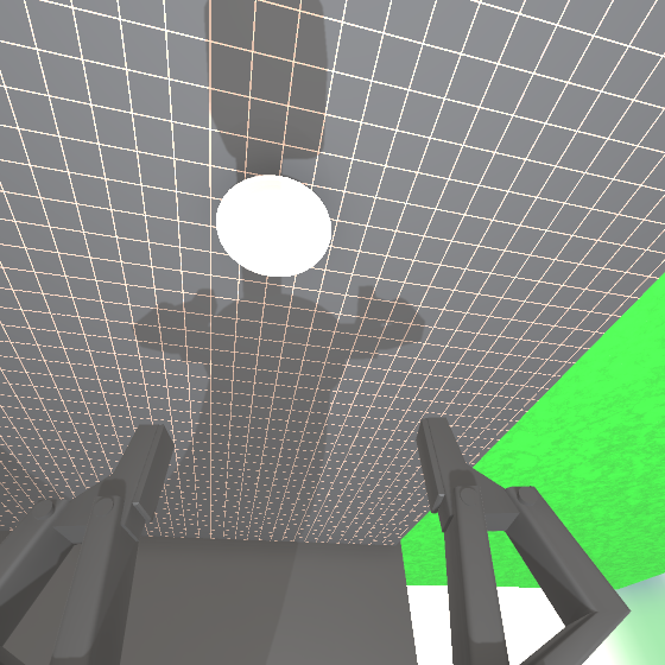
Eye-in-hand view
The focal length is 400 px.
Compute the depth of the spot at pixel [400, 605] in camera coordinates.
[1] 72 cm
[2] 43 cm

1

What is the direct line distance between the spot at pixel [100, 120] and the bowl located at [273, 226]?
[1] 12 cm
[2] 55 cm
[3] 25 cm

1

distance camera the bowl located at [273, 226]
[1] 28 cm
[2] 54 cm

1

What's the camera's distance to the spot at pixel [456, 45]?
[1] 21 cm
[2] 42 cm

1

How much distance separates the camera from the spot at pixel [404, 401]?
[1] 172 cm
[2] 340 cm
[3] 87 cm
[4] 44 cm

4

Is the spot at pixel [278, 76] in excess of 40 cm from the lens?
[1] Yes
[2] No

2

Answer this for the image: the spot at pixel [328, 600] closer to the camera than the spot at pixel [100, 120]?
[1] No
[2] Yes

1

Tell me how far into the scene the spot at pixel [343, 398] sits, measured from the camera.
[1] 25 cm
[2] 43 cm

2

